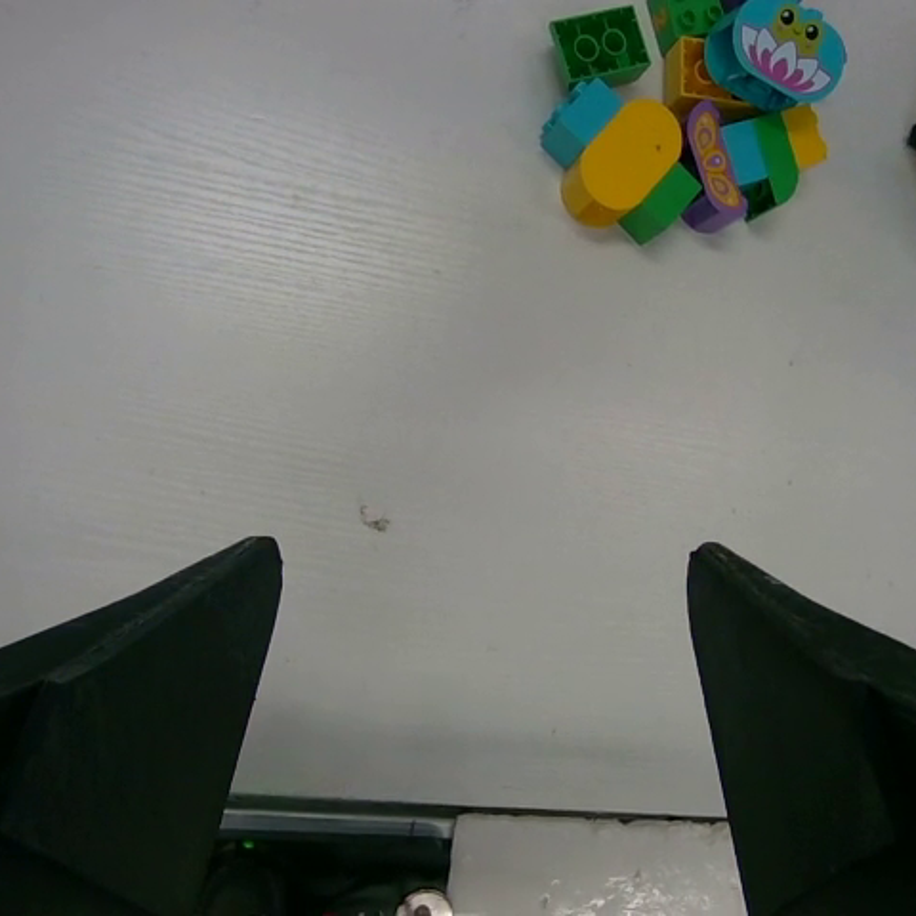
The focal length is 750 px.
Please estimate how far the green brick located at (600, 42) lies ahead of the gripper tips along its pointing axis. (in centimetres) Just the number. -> 32.6
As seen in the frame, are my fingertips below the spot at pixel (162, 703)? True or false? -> false
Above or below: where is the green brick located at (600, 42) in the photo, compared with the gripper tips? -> above
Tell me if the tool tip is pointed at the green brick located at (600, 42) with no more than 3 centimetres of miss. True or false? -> false
